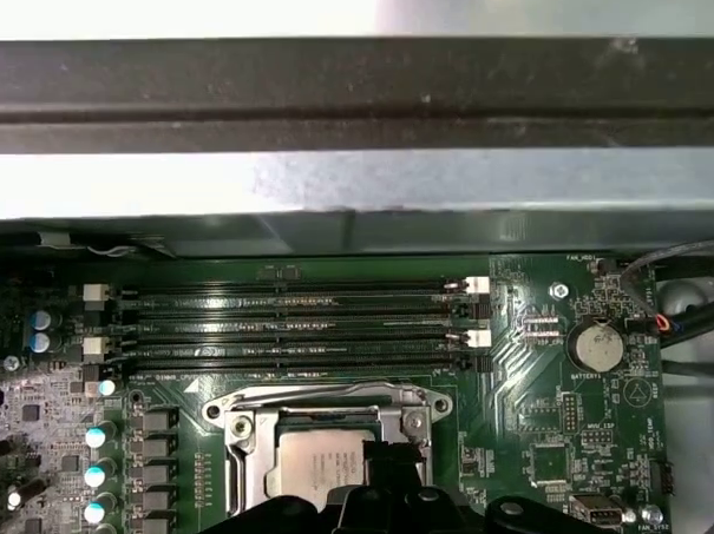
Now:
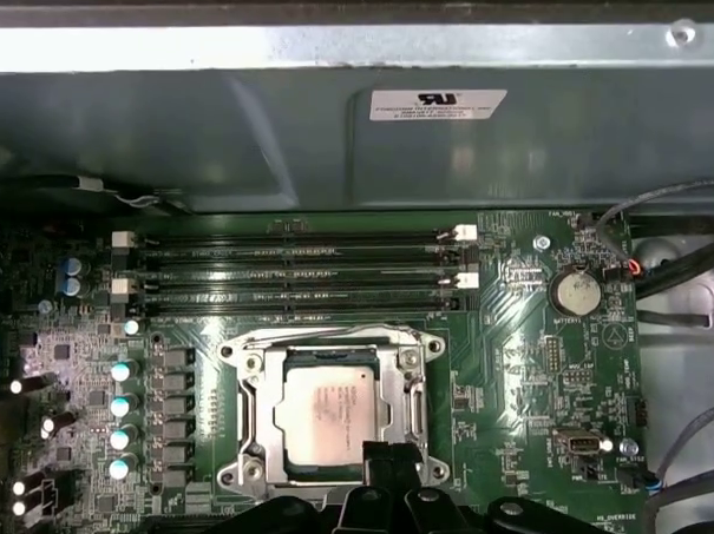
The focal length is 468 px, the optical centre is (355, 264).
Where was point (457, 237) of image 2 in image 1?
[467, 289]
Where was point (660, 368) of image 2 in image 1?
[685, 424]
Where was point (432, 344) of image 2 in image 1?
[438, 403]
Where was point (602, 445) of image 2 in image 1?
[625, 516]
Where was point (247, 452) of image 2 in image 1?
hidden
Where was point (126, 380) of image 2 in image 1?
[102, 445]
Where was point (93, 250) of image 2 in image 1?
[65, 299]
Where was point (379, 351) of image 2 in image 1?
[380, 413]
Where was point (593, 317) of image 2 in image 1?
[614, 372]
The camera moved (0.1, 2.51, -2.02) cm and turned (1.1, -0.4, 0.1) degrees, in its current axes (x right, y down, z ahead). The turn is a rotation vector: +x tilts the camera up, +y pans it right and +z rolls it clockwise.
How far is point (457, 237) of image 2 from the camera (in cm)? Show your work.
In image 1: (467, 289)
Lens distortion: small
Without the rotation = (467, 289) rotated by (-1.1, 0.4, -0.1) degrees = (471, 298)
Disparity in y = 298 - 237 = 61 px
Pixels from centre = 298 - 264 = 34 px
Depth = (focal length × move down - pixels from centre × move ahead) / disparity = (468 × 2.51 - 34 × (-2.02)) / 61 = (1174.68 - (-68.68)) / 61 = 1243.36 / 61 = 20.4 cm
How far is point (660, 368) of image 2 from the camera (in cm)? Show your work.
In image 1: (685, 424)
Lens distortion: small
Without the rotation = (685, 424) rotated by (-1.1, 0.4, -0.1) degrees = (692, 434)
Disparity in y = 434 - 368 = 66 px
Pixels from centre = 434 - 264 = 170 px
Depth = (focal length × move down - pixels from centre × move ahead) / disparity = (468 × 2.51 - 170 × (-2.02)) / 66 = (1174.68 - (-343.4)) / 66 = 1518.08 / 66 = 23.0 cm
